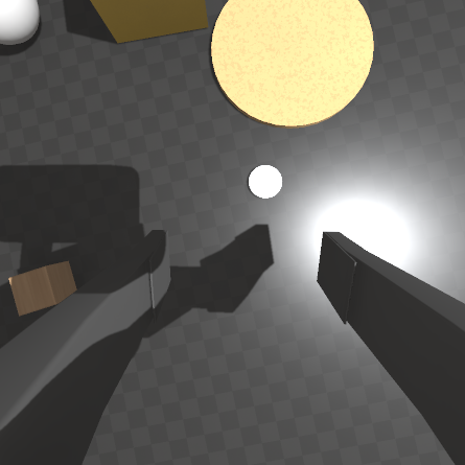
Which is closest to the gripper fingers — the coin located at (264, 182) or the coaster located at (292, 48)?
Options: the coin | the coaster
the coin
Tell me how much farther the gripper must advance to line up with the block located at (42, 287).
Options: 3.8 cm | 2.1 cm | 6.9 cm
2.1 cm
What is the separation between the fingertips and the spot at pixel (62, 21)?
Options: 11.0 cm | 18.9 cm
18.9 cm
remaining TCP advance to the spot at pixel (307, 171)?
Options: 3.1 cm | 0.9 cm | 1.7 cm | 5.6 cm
5.6 cm
